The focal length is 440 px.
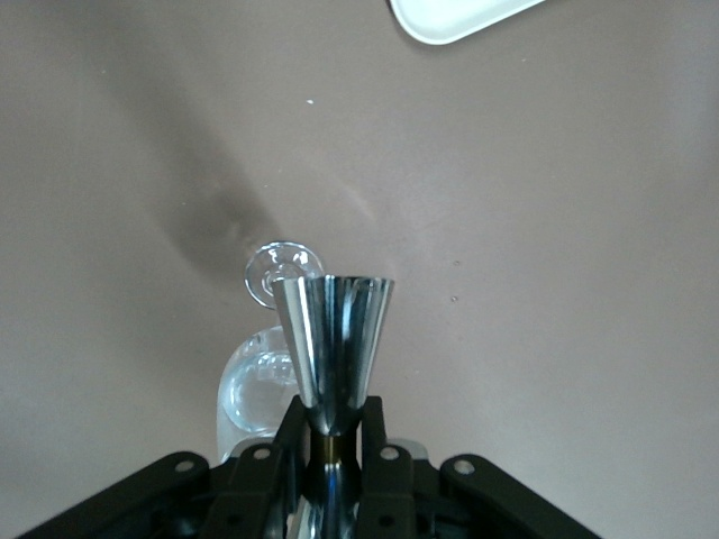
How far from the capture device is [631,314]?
1.539 ft

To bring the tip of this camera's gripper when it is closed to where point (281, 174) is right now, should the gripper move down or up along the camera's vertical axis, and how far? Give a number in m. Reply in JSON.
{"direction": "up", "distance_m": 0.141}

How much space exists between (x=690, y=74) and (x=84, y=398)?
608 mm

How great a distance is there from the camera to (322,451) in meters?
0.134

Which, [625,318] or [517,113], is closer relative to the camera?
[517,113]

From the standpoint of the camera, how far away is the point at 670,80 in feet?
1.134

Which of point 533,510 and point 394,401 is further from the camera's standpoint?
point 394,401

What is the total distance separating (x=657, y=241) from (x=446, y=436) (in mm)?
313

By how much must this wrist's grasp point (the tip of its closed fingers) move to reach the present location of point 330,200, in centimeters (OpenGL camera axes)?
(-1.6, 12.3, -19.3)

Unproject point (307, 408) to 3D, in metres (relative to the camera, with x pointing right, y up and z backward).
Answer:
(-0.018, -0.042, -0.138)

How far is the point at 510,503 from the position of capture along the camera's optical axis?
9.6cm

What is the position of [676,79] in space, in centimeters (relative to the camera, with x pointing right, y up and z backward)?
(25.2, 15.7, -34.6)

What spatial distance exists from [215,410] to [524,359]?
33.7cm

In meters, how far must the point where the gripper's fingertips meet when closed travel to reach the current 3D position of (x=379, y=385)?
0.312

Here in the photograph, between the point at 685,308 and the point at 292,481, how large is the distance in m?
0.514

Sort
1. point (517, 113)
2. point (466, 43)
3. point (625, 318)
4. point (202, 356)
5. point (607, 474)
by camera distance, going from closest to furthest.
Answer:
point (466, 43) < point (517, 113) < point (202, 356) < point (625, 318) < point (607, 474)

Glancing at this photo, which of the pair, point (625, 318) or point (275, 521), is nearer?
point (275, 521)

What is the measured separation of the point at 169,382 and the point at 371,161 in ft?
0.954

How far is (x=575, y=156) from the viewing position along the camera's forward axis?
36.8 cm

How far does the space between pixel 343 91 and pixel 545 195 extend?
19.8cm

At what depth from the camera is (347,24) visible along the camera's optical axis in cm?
29.6

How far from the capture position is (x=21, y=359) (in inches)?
15.42

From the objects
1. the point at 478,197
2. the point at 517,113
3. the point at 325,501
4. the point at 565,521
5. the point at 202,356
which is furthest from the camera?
the point at 202,356

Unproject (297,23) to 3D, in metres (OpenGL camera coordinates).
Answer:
(-0.044, 0.170, -0.292)

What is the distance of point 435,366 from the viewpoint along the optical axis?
0.466 metres

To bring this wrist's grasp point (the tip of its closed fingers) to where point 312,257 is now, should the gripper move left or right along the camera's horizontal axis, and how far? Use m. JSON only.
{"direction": "left", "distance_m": 0.033}

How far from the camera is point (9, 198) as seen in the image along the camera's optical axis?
0.322 m
